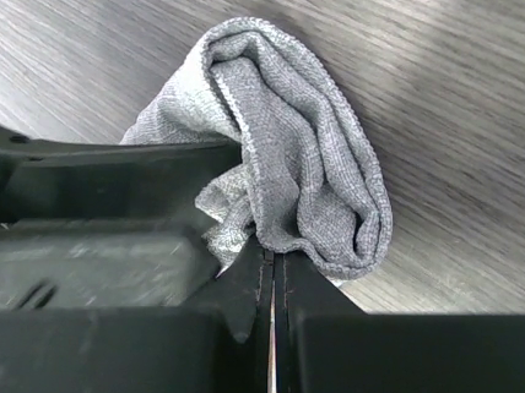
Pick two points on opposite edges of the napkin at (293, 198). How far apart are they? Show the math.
Actual size ≈ 7.4 cm
Endpoints: (186, 56), (353, 278)
Size in the image = √((353 - 186)² + (278 - 56)²) = 278 px
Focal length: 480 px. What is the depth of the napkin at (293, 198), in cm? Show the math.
Depth = focal length × actual size / size in the image = 480 × 7.4 / 278 = 12.8 cm
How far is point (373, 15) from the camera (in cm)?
10.6
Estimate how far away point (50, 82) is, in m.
0.230
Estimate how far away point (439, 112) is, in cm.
10.6
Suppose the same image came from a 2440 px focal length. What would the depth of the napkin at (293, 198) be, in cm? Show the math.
Depth = focal length × actual size / size in the image = 2440 × 7.4 / 278 = 64.9 cm
